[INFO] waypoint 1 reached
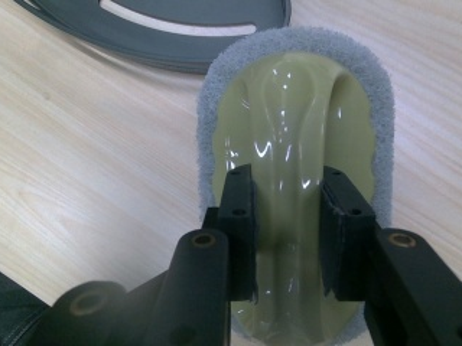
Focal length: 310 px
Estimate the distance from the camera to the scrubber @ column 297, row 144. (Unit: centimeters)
9.4

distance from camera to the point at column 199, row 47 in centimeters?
22.7

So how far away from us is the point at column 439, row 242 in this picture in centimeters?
21.3

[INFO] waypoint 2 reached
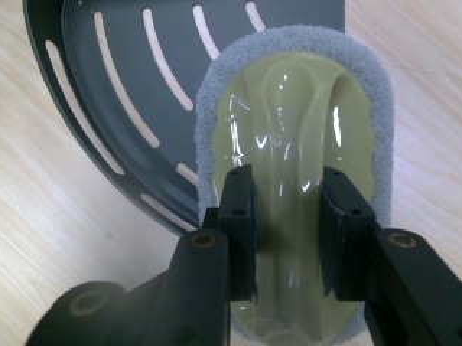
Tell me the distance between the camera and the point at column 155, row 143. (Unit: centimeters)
25.8

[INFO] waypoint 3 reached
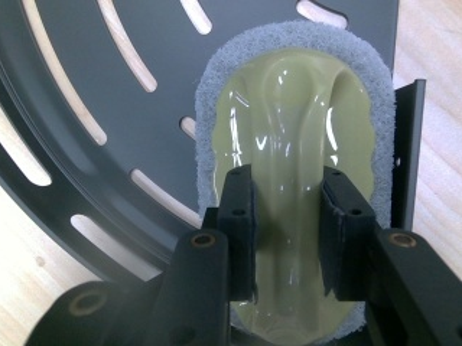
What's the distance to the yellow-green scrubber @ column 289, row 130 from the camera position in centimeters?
9.4

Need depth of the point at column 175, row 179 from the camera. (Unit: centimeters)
17.3

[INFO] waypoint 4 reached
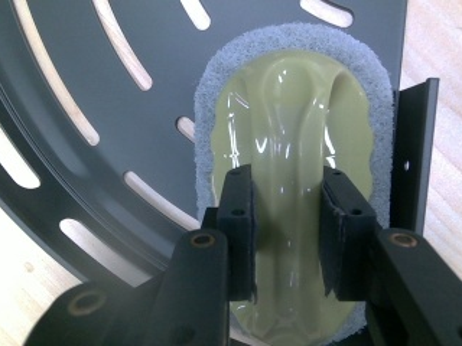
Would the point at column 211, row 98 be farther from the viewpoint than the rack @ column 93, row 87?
No

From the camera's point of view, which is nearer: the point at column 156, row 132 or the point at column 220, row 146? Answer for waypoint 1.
point at column 220, row 146

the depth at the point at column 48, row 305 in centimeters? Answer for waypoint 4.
19.1

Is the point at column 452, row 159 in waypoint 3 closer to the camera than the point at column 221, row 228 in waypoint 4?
No

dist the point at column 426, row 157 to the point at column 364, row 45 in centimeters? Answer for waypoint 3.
7.3

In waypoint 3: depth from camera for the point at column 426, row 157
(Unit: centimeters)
14.7

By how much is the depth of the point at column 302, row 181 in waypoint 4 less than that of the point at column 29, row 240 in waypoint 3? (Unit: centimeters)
10.5

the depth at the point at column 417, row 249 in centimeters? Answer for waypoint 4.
6.3

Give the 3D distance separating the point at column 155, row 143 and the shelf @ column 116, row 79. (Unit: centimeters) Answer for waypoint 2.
6.0

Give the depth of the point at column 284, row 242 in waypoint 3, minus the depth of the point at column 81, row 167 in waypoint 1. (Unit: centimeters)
-16.4

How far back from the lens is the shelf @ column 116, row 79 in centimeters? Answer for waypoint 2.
25.9

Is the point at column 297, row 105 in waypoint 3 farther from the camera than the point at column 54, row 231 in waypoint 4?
No

